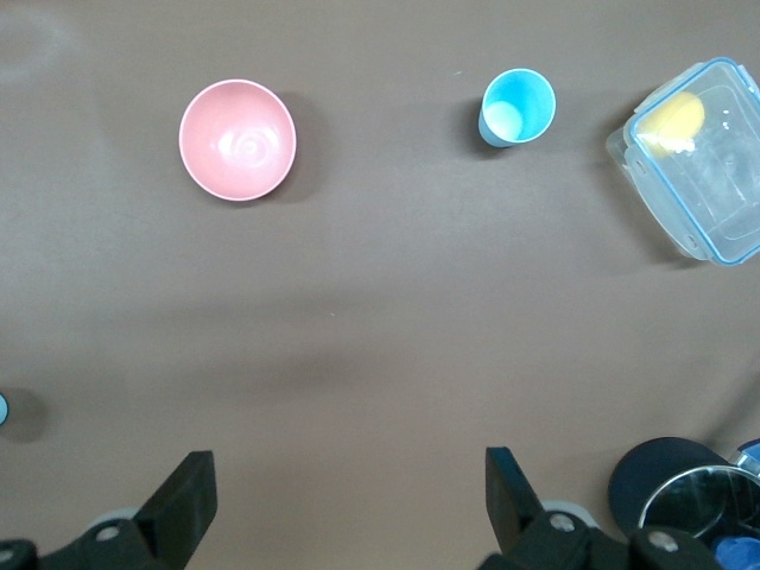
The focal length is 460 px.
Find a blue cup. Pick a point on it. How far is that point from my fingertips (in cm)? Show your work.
Where the fingertips would meet: at (352, 454), depth ≈ 16.4 cm
Blue cup: at (518, 107), depth ≈ 54.7 cm
Ahead = object depth - fingertip depth = 54.7 - 16.4 = 38.3 cm
Right of the fingertips ≈ 17.3 cm
Down from the fingertips ≈ -27.5 cm
Total distance = sqrt(ahead^2 + right^2 + down^2) = sqrt(38.3^2 + 17.3^2 + (-27.5)^2) = 50.2 cm
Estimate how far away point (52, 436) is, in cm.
61.8
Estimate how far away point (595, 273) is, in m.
0.575
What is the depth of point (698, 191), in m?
0.514
